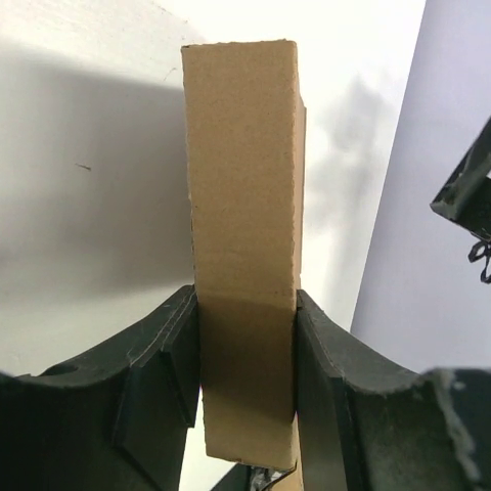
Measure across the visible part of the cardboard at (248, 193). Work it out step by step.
Real size ~ 13.2 cm
Edges: (241, 43), (263, 466)
Size in pixels = sqrt((263 - 241)**2 + (466 - 43)**2) = 424 px
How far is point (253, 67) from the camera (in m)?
0.103
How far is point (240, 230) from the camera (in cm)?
11.5
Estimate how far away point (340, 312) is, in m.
0.648
